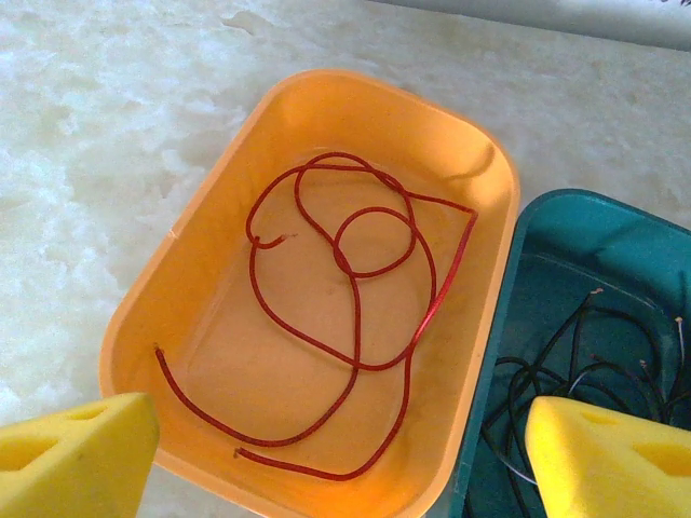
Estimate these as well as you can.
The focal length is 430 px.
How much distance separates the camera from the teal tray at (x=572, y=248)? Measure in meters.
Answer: Roughly 0.295 meters from the viewpoint.
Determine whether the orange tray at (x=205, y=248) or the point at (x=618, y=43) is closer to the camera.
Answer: The orange tray at (x=205, y=248) is in front.
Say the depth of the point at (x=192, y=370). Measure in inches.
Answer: The depth is 9.5 inches.
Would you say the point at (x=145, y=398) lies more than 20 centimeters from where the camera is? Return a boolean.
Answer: false
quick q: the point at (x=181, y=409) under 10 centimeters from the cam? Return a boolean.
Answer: false
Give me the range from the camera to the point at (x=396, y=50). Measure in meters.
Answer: Roughly 0.385 meters from the viewpoint.
